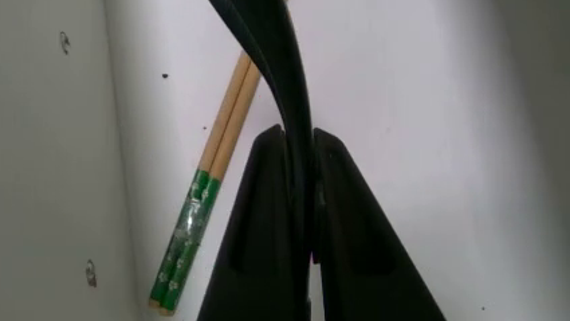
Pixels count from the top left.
Point (x=517, y=18) is further than point (x=15, y=318) by how much?
5.6in, approximately.
How far away from the viewer does point (x=0, y=35) sit?
Somewhere near 5.2in.
If you measured straight from point (x=0, y=35) to point (x=517, y=18) with a ruler, what would you get?
10.3in or so.
So how far away from us is point (x=390, y=159) in this picture?
It's 9.4in away.
Which has the larger distance to the camera, point (x=98, y=54) or point (x=70, y=87)?
Point (x=98, y=54) is the farther one.
